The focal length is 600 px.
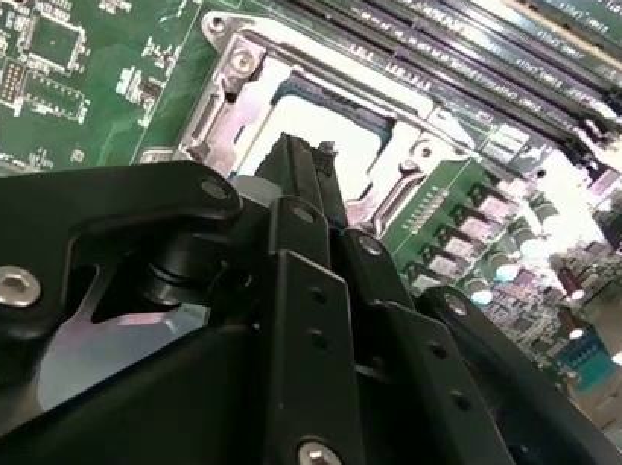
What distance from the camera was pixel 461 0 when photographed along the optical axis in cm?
18.3

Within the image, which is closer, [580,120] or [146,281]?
[146,281]

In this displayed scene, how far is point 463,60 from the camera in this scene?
19.3cm

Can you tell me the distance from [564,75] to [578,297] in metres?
0.091

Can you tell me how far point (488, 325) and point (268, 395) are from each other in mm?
64

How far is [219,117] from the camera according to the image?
19.8cm

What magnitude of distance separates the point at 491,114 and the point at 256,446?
16.6 centimetres

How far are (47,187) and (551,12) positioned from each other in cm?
16.2

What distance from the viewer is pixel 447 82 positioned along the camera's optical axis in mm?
198

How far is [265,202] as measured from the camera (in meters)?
0.128

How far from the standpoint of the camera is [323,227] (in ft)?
0.395

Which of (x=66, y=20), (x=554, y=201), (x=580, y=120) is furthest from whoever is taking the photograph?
(x=554, y=201)

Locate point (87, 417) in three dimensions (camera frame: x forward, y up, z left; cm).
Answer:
(6.3, -2.0, 2.4)

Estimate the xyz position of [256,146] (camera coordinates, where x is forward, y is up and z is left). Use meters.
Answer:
(0.204, 0.029, 0.019)

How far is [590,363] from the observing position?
27.1 centimetres

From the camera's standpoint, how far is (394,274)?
121mm

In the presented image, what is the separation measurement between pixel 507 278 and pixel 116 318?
17.7 centimetres

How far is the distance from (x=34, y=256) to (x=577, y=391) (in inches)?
10.36

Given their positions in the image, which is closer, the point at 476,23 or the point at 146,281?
the point at 146,281

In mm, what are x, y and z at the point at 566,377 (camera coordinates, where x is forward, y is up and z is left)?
(282, -65, -113)

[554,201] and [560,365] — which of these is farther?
[560,365]

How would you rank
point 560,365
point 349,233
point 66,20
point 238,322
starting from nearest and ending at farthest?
point 238,322, point 349,233, point 66,20, point 560,365

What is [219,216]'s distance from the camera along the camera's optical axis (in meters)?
0.106
